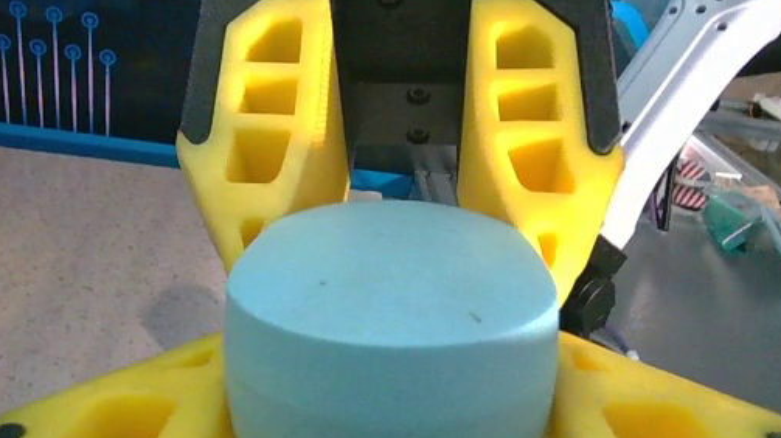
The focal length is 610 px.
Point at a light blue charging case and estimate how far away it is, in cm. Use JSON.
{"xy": [390, 339], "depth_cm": 5.5}
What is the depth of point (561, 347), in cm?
8.0
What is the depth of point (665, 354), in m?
0.526
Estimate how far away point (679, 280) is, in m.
0.635
